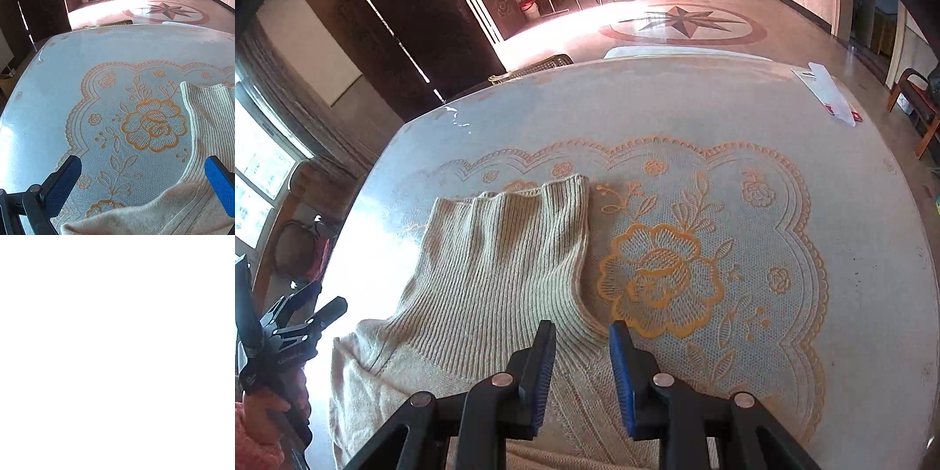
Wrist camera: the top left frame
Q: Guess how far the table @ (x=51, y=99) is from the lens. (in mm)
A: About 265 millimeters.
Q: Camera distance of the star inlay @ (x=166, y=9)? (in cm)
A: Maybe 255.0 centimeters.
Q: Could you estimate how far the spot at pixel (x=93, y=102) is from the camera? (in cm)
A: The camera is 24.3 centimeters from the spot at pixel (x=93, y=102).
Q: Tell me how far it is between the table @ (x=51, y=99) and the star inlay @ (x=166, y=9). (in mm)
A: It's about 3486 millimeters.
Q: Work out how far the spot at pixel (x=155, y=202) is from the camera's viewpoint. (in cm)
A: Its depth is about 14.7 centimeters.
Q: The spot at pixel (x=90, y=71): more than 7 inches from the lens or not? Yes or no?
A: Yes.
